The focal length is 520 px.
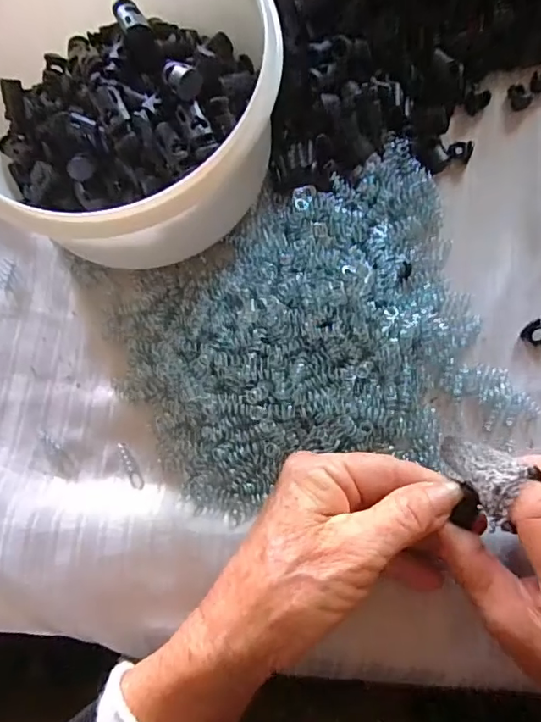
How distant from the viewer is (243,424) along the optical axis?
0.881 feet

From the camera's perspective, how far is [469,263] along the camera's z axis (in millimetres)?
300

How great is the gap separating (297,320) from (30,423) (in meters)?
0.160

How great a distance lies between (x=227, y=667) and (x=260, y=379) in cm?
13.5

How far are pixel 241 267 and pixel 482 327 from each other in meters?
0.137

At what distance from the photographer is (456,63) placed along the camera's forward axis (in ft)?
1.031

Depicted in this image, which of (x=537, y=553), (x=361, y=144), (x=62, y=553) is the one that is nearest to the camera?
(x=537, y=553)

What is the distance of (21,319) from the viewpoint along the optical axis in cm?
30.9

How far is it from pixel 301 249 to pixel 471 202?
0.108 metres

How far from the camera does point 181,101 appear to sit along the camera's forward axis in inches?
9.70

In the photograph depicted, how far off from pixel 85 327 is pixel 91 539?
0.390 feet

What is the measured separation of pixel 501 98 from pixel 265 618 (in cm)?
31.7

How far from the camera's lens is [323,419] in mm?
267

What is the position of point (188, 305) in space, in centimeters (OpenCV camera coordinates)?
(-4.5, -2.9, 29.1)

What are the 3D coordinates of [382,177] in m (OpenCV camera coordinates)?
(0.061, -0.099, 0.295)

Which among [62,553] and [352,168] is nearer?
[62,553]

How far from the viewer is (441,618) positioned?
0.247 m

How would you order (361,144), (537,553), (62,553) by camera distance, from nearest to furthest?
(537,553) → (62,553) → (361,144)

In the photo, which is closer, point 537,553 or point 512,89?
point 537,553

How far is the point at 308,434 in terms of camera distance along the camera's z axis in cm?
26.7

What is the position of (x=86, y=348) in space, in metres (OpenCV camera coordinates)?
(-0.106, -0.006, 0.302)

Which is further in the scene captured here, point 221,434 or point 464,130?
point 464,130

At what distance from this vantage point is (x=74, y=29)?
1.039 feet
